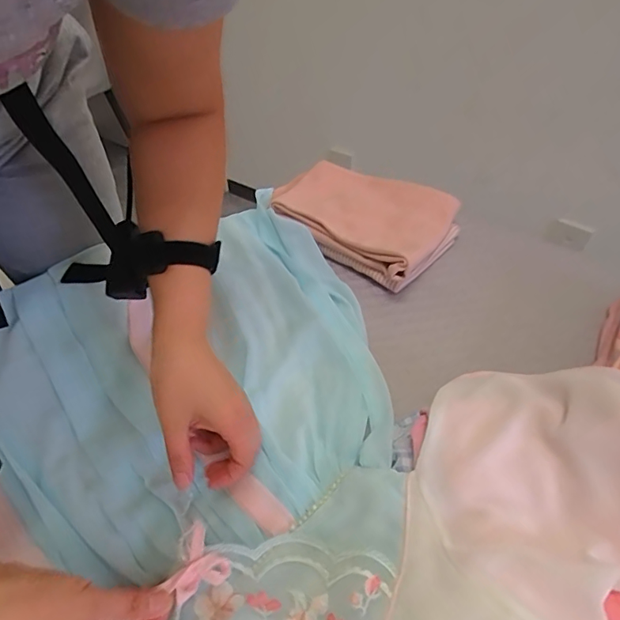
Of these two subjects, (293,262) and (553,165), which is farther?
(553,165)

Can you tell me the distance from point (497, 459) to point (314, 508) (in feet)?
0.52

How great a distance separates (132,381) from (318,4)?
1077 millimetres

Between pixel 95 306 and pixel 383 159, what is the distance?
3.067 ft

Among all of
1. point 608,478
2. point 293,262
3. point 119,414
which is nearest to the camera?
point 608,478

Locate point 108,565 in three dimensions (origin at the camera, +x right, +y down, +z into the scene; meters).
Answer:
(-0.164, 0.208, 0.372)

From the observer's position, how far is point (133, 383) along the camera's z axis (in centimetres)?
49.3

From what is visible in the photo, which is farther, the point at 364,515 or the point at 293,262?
the point at 293,262

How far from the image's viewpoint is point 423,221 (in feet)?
2.21

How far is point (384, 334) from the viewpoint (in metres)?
0.59

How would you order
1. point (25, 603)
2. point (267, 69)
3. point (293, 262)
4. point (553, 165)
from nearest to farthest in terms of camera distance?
point (25, 603) < point (293, 262) < point (553, 165) < point (267, 69)

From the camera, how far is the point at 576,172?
1007 millimetres

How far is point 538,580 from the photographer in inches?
11.69

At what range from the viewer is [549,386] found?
0.39m

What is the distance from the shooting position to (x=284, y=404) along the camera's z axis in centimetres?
47.0

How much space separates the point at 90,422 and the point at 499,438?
379mm

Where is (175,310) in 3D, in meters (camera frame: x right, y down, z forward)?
(-0.110, 0.000, 0.375)

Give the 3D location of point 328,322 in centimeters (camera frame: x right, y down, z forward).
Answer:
(2.3, 1.5, 56.5)

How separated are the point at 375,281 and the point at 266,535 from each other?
1.195 feet

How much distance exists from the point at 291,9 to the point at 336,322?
40.02 inches

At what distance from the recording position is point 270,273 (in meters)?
0.62

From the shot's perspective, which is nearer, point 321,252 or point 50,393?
point 50,393

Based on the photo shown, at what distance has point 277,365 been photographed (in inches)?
20.13
